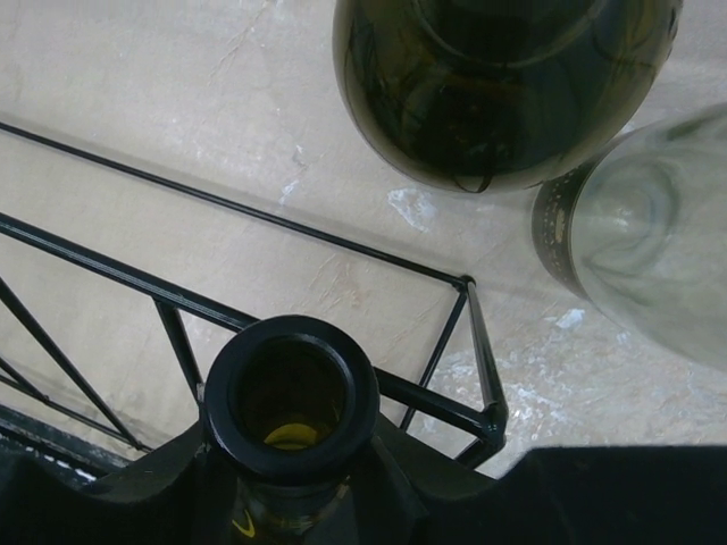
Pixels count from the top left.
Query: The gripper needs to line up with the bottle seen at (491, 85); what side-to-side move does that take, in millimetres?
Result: 37 mm right
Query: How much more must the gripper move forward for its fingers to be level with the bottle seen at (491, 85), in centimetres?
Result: about 0.6 cm
